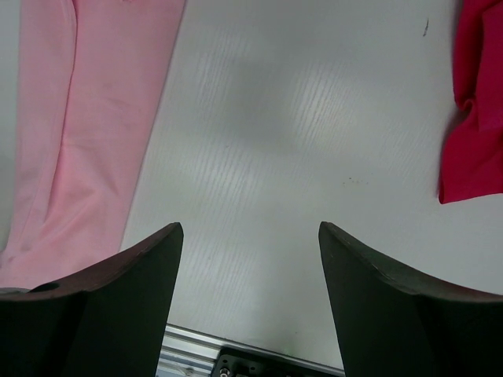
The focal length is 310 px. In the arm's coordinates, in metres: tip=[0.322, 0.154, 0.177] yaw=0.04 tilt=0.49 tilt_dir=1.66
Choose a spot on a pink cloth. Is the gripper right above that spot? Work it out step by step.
Pink cloth: at (95, 56)
Going straight down, the gripper lands at: (256, 146)
Error right in the picture ≈ -0.142 m
Error up in the picture ≈ 0.081 m
Picture right, in the arm's axes = (cos(yaw), sin(yaw)) = (cos(0.04), sin(0.04)) = (0.999, 0.040)
Picture up, in the arm's axes = (-sin(yaw), cos(yaw)) = (-0.040, 0.999)
Move = error right * picture right + error up * picture up = -0.142 * (0.999, 0.040) + 0.081 * (-0.040, 0.999) = (-0.145, 0.075) m
Target = tip + move = (0.322, 0.154) + (-0.145, 0.075) = (0.177, 0.229) m
Distance to move = sqrt((-0.145)^2 + 0.075^2) = 0.163 m
Lined up (within 0.02 m)? 0.163 >= 0.02, so no
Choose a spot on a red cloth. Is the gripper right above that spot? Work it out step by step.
Red cloth: at (472, 159)
Going straight down, the gripper lands at: (256, 146)
Error right in the picture ≈ 0.208 m
Error up in the picture ≈ -0.008 m
Picture right, in the arm's axes = (cos(yaw), sin(yaw)) = (cos(0.04), sin(0.04)) = (0.999, 0.040)
Picture up, in the arm's axes = (-sin(yaw), cos(yaw)) = (-0.040, 0.999)
Move = error right * picture right + error up * picture up = 0.208 * (0.999, 0.040) + (-0.008) * (-0.040, 0.999) = (0.208, 0.000) m
Target = tip + move = (0.322, 0.154) + (0.208, 0.000) = (0.530, 0.154) m
Distance to move = sqrt(0.208^2 + 0.000^2) = 0.208 m
Lined up (within 0.02 m)? 0.208 >= 0.02, so no
